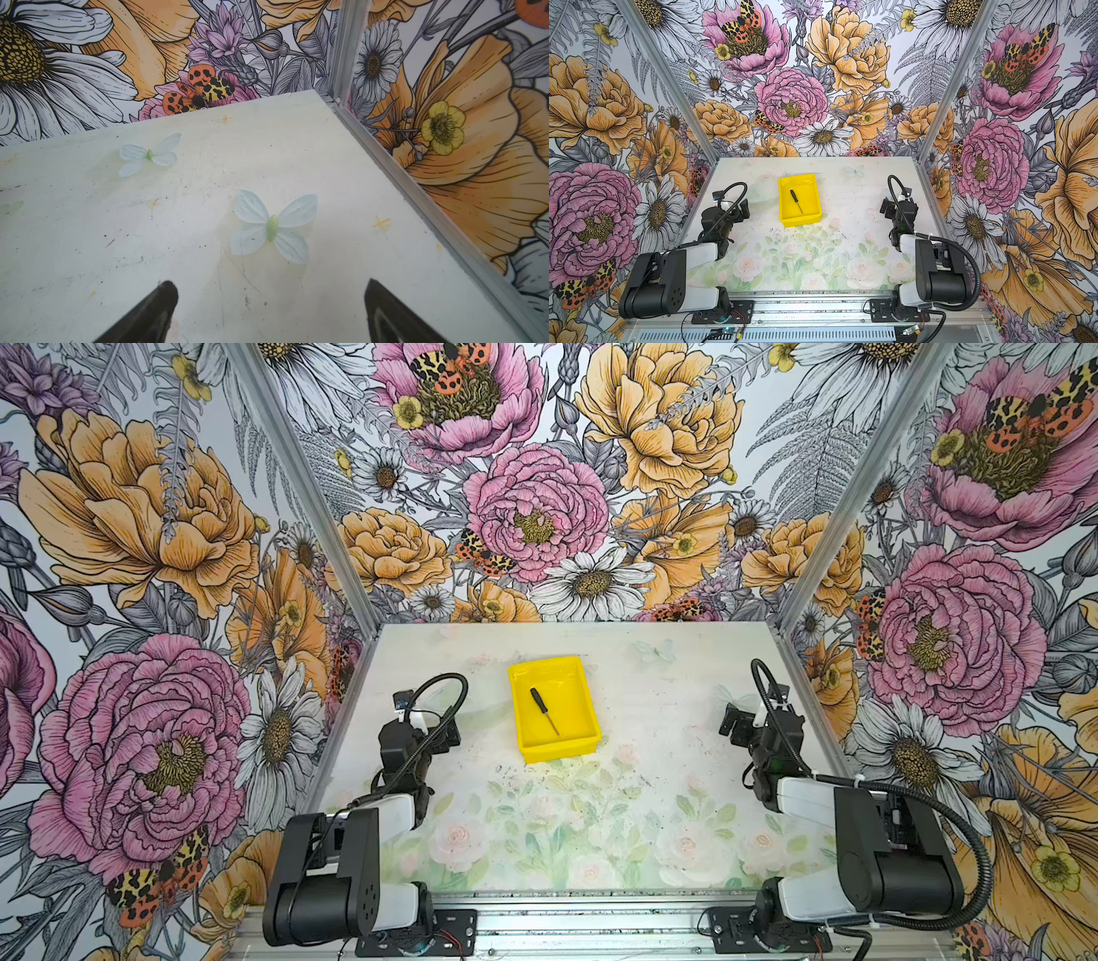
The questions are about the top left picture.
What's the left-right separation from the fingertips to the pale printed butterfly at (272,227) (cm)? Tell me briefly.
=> Probably 0.5 cm to the right.
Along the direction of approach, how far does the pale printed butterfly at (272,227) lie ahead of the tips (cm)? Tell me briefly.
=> 10.7 cm in the pointing direction.
